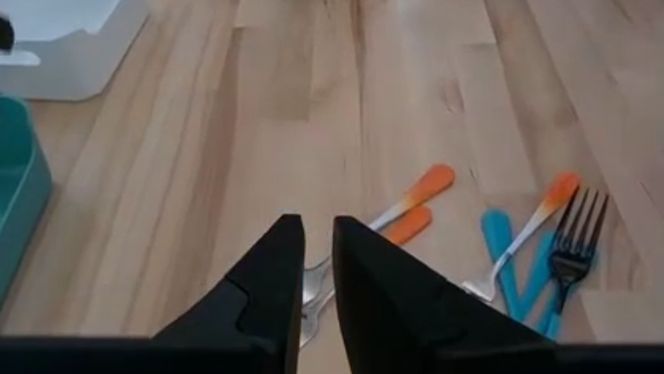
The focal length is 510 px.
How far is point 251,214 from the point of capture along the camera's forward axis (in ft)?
1.319

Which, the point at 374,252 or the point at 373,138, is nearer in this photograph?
the point at 374,252

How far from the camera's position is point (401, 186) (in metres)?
0.416

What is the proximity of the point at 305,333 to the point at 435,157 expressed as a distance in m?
0.183

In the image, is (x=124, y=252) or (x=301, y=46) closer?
(x=124, y=252)

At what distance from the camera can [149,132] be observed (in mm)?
462

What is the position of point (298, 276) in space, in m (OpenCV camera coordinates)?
(-0.005, 0.014, 0.080)

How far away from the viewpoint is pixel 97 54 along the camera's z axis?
0.479 m

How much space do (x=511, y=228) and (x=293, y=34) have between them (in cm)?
30.8

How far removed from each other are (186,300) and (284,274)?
0.995 feet

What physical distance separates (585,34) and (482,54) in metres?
0.108

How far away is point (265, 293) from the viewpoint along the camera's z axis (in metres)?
0.070

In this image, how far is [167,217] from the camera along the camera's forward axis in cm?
40.1

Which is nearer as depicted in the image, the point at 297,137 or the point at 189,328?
the point at 189,328

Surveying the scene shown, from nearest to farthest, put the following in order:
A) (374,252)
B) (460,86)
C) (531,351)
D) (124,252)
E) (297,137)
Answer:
(531,351) < (374,252) < (124,252) < (297,137) < (460,86)

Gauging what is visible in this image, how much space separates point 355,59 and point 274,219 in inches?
8.18

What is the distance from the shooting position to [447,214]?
15.68 inches

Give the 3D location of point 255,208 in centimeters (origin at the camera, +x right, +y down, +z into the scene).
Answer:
(-6.1, 1.7, 40.5)

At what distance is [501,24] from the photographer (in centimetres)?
54.6

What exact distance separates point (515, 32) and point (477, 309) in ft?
1.728

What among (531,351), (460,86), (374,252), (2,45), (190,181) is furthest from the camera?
(460,86)

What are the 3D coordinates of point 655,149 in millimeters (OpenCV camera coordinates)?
(256, -30, 433)

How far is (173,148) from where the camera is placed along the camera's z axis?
0.450m
